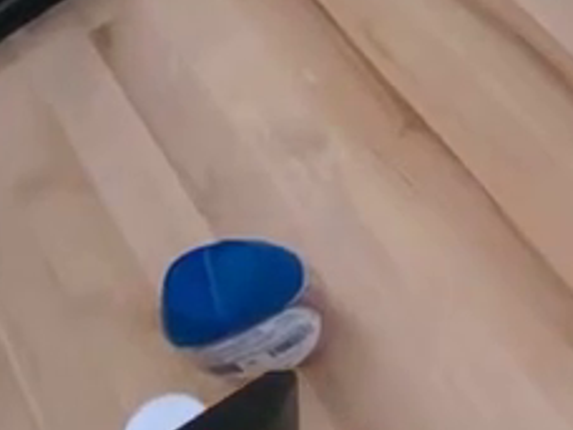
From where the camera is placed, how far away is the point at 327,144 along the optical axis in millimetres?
495

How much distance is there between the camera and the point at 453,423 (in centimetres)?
39.5

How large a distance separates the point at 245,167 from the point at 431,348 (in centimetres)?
16.6

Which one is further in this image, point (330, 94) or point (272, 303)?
point (330, 94)

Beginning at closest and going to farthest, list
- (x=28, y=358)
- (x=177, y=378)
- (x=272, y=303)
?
(x=272, y=303) → (x=177, y=378) → (x=28, y=358)

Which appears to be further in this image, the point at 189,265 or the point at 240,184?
the point at 240,184

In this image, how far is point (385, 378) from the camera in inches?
16.43

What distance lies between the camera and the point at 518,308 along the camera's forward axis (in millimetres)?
411

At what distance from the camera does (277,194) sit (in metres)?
0.490

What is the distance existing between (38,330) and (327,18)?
263 millimetres

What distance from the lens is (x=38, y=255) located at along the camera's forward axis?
1.725 ft

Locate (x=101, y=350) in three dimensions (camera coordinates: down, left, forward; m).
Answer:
(0.078, 0.103, 0.480)

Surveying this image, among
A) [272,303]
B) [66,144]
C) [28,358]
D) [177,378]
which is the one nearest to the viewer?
[272,303]

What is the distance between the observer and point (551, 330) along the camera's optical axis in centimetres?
40.1

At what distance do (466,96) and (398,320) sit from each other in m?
0.144

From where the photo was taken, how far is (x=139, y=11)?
59.7cm

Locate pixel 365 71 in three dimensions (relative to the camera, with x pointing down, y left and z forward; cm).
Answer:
(-8.8, -5.1, 51.2)

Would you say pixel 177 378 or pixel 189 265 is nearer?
pixel 189 265

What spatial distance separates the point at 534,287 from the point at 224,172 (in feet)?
0.661

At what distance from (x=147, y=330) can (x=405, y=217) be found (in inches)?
6.31

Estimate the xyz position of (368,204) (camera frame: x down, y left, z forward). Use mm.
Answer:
(-5, -48, 468)

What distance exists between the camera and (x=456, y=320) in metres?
0.419

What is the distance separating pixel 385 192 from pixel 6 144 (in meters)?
0.266
